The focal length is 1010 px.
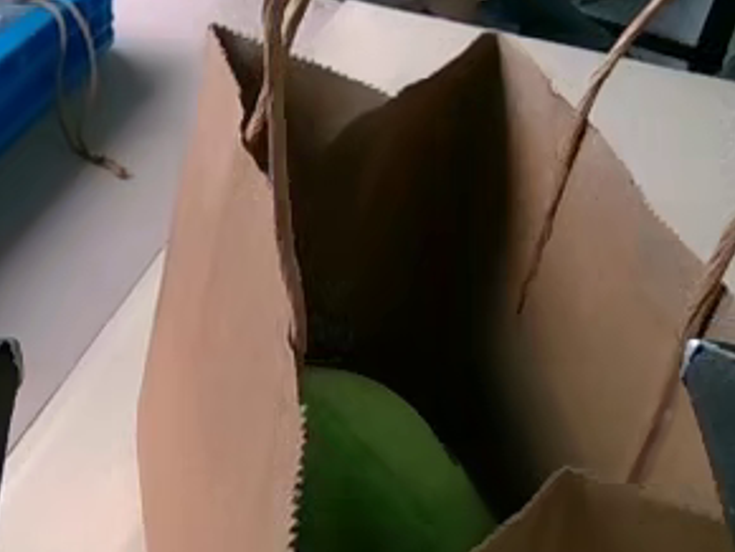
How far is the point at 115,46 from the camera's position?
0.62 metres

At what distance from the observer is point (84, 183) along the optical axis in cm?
48.7

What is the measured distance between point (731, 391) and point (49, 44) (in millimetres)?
486

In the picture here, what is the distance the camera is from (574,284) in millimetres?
266

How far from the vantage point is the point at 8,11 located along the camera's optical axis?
0.51m

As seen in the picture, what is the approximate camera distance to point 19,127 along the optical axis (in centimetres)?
50.9

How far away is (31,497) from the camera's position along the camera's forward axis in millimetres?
324

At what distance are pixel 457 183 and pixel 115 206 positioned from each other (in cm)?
21.0

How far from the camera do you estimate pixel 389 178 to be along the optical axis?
1.040ft

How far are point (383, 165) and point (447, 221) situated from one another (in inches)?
1.22

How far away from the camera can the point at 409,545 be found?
0.822 feet

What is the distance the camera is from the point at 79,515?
321mm

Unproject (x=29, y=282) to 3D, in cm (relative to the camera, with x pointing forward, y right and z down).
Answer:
(41.6, -14.4, 0.3)

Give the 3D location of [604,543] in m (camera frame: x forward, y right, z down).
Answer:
(0.151, 0.035, 0.040)

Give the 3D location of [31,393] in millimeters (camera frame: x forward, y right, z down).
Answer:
(363, -125, 44)

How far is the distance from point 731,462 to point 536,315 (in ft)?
0.62
